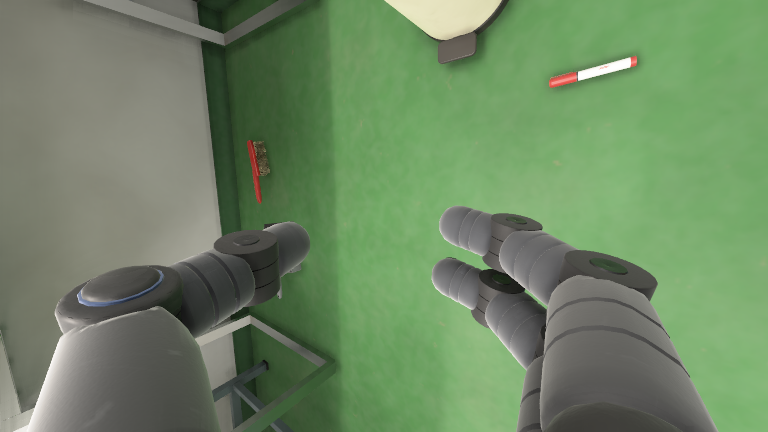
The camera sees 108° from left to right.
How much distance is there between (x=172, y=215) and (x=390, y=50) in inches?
46.23

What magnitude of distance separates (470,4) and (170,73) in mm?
1283

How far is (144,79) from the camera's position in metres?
1.14

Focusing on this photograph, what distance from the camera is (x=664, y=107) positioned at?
1.633 feet

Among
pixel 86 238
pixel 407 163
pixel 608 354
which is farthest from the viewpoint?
pixel 86 238

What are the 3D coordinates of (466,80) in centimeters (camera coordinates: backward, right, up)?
(-69.6, 20.5, 33.7)

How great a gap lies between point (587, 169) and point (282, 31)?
1.14 m

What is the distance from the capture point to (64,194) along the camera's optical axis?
100.0 cm

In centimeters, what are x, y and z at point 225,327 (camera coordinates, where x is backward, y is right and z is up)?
(-143.1, -81.0, -57.0)

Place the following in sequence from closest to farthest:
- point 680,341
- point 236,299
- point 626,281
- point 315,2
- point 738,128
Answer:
point 626,281
point 236,299
point 738,128
point 680,341
point 315,2

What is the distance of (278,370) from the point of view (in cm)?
148.6

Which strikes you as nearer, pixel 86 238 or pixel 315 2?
pixel 315 2

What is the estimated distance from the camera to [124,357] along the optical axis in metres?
0.06

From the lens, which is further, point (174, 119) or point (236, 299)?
point (174, 119)

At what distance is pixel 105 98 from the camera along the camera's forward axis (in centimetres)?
105.7

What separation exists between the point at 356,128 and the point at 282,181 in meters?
0.48

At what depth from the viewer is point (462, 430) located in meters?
0.85

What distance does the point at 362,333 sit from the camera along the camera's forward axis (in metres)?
1.05

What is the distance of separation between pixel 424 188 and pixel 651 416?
0.78m

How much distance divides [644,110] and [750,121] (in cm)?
13.2

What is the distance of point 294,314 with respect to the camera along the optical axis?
1.32 meters

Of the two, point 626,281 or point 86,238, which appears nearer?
point 626,281

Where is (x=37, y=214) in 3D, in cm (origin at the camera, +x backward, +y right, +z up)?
(-95.5, -118.2, 0.5)
